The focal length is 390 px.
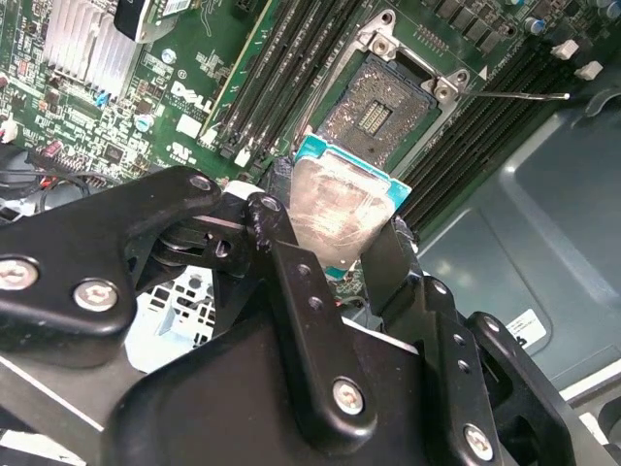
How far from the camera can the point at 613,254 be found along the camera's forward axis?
17.0 centimetres

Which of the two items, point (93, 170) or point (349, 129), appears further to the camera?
point (93, 170)

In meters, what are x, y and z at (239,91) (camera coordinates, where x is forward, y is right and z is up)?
(0.225, -0.041, 0.082)

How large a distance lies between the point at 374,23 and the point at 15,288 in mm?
209

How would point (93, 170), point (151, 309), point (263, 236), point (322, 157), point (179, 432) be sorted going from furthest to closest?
point (151, 309)
point (93, 170)
point (322, 157)
point (263, 236)
point (179, 432)

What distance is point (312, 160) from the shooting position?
136 mm

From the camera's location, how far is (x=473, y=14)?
20.2 cm

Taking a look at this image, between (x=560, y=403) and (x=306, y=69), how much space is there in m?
0.197

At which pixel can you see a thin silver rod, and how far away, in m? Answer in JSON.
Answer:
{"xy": [524, 96], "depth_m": 0.179}

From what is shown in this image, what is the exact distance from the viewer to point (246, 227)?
10.7 centimetres

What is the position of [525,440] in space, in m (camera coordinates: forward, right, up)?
(0.092, 0.052, -0.051)

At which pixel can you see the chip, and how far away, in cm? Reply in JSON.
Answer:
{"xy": [340, 209], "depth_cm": 14.5}

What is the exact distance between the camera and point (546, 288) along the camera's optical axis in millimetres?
188

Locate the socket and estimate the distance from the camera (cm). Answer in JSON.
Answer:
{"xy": [383, 108], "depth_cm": 23.3}

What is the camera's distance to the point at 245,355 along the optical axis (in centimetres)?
6.8

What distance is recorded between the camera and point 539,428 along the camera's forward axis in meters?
0.090

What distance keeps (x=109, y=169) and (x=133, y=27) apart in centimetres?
13.5

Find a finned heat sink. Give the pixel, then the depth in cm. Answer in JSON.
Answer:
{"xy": [81, 44], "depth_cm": 20.8}

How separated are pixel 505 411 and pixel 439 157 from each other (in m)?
0.180

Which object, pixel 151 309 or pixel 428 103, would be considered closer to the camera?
pixel 428 103

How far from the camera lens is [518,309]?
196 millimetres
